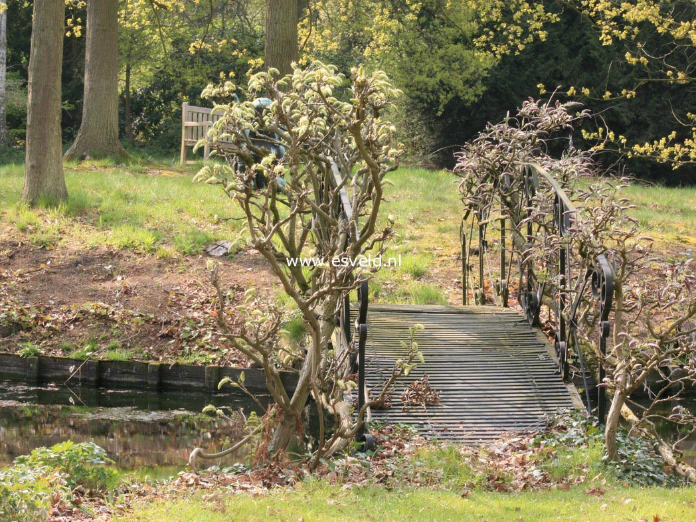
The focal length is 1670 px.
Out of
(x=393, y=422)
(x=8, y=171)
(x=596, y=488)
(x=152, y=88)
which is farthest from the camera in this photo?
(x=152, y=88)

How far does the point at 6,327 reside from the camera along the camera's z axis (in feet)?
68.1

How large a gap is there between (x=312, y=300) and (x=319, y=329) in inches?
19.0

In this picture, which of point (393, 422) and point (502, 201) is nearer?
point (393, 422)

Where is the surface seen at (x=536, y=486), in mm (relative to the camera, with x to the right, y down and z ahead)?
(1202, 1439, 10636)

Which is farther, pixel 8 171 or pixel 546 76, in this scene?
pixel 546 76

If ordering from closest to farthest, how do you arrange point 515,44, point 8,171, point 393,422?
1. point 393,422
2. point 8,171
3. point 515,44

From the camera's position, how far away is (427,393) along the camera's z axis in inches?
501

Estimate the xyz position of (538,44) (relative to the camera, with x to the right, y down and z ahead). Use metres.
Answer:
(4.34, -4.93, 37.86)

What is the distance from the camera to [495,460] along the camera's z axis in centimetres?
1144

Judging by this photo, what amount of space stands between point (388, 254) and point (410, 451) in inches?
468

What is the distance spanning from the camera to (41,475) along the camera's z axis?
32.6 ft

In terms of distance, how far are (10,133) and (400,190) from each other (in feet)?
61.6

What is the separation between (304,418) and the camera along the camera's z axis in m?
16.2

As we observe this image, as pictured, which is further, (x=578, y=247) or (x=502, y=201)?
(x=502, y=201)

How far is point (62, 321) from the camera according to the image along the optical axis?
20.9 m

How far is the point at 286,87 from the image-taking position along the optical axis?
25.6m

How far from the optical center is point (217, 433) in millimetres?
16247

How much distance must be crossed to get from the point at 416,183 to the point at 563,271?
17.2 meters

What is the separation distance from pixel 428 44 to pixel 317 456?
1035 inches

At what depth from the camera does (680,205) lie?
30360 mm

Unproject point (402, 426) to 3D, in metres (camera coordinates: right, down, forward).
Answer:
(0.41, 1.25, 12.55)

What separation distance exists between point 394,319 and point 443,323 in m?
0.49
